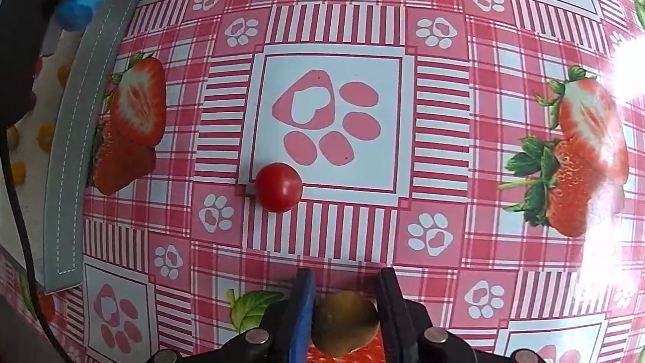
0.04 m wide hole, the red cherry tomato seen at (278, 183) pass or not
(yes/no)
Yes
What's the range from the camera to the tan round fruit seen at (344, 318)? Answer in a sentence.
The camera is 0.110 m from the tan round fruit seen at (344, 318).
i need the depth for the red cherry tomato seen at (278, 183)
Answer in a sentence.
Its depth is about 0.116 m.
